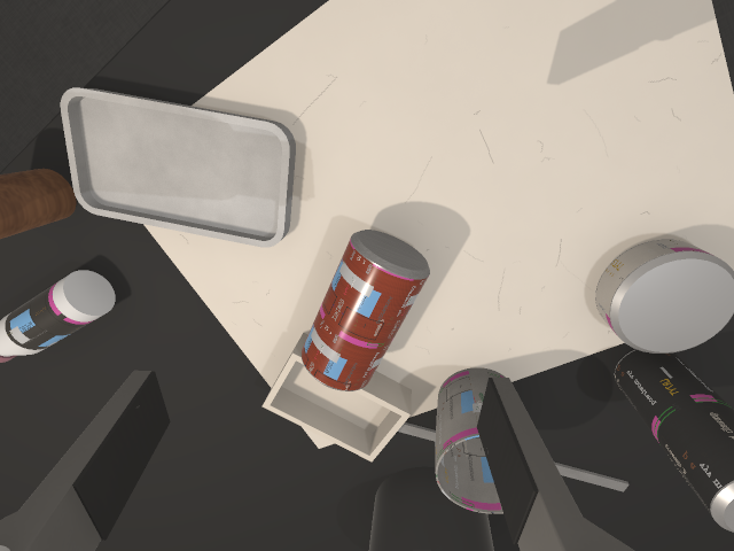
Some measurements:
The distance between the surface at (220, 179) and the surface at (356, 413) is 25.9 cm.
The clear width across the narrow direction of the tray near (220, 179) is 8.8 cm.
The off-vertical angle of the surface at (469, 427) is 2 deg.
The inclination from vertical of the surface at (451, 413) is 4 deg.
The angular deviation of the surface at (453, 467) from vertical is 3 deg.
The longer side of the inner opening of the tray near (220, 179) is 17.1 cm.
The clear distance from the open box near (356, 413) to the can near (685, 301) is 18.2 cm.
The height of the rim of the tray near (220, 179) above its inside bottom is 1.0 cm.
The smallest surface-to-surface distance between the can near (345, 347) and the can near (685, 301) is 13.7 cm.
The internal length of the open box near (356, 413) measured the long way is 11.0 cm.
